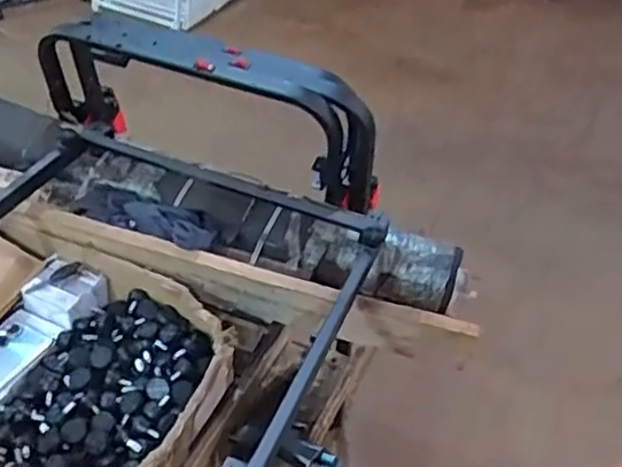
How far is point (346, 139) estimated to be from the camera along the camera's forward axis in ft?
3.37

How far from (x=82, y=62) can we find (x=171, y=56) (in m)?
0.21

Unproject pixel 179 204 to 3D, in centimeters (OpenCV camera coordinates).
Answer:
(-19.0, -4.1, 103.9)

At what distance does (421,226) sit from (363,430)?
3.682 feet

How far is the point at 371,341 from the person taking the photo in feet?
3.30

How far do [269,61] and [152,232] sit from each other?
28.8cm

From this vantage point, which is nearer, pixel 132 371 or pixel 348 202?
pixel 132 371

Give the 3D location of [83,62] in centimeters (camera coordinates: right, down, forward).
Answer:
(-36.7, -27.5, 115.5)

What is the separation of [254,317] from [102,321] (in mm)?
223

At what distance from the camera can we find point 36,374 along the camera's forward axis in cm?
90.8

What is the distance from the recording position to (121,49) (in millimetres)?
1043

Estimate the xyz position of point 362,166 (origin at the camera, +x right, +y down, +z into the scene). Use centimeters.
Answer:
(7.6, -9.9, 107.1)

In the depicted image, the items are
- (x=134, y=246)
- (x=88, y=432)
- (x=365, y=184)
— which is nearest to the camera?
(x=88, y=432)

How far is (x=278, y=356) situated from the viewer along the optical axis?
1.15 meters

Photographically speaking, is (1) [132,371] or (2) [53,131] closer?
(1) [132,371]

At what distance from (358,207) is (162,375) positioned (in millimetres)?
401

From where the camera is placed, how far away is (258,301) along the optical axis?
1.01 meters

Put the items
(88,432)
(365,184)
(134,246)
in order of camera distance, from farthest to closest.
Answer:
(365,184)
(134,246)
(88,432)

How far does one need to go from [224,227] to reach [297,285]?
6.39 inches

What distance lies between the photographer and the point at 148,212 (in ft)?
3.38

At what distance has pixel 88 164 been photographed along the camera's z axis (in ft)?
3.64

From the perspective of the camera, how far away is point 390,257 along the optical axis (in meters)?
1.01
